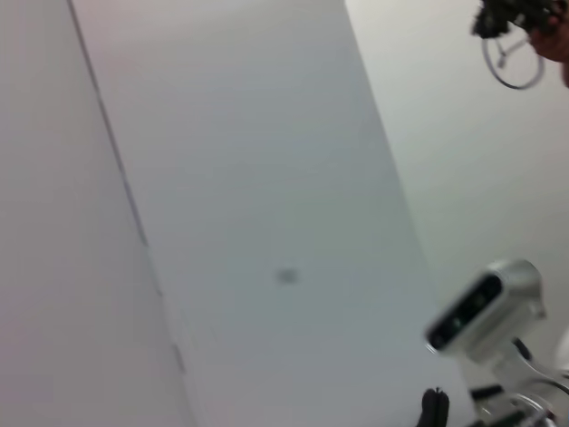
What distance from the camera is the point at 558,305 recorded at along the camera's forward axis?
2311mm

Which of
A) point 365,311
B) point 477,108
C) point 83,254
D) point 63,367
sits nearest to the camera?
point 63,367

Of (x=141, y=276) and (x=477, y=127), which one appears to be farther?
(x=477, y=127)

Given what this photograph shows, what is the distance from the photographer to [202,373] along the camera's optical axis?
84.6 cm

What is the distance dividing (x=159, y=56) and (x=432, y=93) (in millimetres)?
1653

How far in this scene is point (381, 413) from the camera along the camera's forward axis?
31.32 inches

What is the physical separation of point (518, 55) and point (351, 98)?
5.485ft

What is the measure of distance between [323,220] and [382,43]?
163.5 cm

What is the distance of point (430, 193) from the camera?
2.313 meters

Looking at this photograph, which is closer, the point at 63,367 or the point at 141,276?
the point at 63,367

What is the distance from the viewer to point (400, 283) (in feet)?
2.598

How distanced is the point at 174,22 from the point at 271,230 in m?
0.353

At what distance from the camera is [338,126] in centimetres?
80.9

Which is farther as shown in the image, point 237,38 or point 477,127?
point 477,127

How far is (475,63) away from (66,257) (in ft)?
6.567

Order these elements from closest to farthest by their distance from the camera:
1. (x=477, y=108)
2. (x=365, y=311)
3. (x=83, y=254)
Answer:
1. (x=83, y=254)
2. (x=365, y=311)
3. (x=477, y=108)

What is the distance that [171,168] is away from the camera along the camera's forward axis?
85.3cm

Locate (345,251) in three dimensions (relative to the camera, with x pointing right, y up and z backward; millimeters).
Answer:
(89, -56, -806)

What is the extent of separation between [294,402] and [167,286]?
0.856 ft

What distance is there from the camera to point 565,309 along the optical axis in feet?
7.560

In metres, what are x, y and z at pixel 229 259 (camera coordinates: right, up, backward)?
(-0.083, -0.070, -0.838)

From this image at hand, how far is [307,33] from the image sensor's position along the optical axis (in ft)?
2.683

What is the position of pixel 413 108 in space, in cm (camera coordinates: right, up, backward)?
(53.3, 43.5, -230.0)
